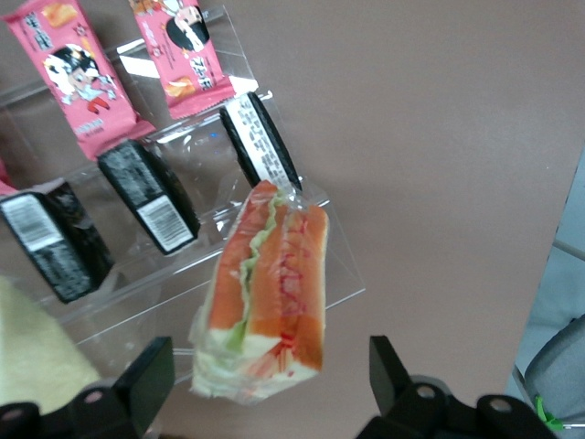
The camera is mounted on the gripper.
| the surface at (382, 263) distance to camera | 418 mm |
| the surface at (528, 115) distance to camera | 410 mm |
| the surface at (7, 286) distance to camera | 187 mm |
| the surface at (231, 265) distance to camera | 156 mm |
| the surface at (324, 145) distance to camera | 373 mm |
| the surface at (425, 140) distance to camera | 393 mm |
